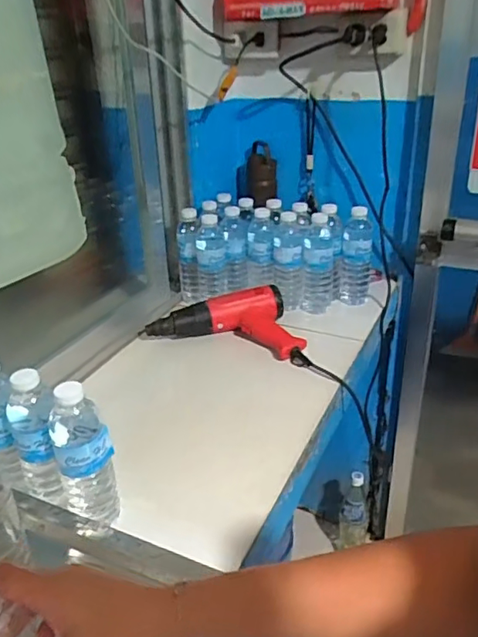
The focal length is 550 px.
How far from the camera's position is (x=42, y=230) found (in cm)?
85.2

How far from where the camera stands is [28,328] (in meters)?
1.118

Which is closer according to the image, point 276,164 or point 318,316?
point 318,316

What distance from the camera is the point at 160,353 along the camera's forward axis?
1.068 metres

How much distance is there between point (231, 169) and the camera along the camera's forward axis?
1270mm

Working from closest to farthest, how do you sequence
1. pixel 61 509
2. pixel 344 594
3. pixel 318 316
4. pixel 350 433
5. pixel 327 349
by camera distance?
pixel 344 594, pixel 61 509, pixel 327 349, pixel 318 316, pixel 350 433

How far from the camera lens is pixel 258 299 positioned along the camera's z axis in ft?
3.498

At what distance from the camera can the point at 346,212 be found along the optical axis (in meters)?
1.271

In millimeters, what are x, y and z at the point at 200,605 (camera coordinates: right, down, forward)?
(-26, 193, 368)

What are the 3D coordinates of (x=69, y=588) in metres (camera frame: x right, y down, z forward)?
(-0.114, 0.182, 0.369)

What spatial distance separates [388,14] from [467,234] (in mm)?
422

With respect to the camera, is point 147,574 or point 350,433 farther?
point 350,433

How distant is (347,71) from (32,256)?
70.3 cm

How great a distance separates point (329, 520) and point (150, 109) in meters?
1.250

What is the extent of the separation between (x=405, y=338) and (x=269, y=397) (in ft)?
1.826

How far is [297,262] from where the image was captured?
1.101 meters

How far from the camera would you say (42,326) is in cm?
114.7

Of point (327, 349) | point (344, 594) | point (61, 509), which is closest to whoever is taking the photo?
point (344, 594)

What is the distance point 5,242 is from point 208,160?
1.765ft

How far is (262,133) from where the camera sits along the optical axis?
4.016 feet

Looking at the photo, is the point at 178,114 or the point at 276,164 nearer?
the point at 178,114

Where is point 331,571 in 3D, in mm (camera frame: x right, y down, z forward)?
(64, 175, 378)

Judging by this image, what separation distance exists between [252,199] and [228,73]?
27.8 cm
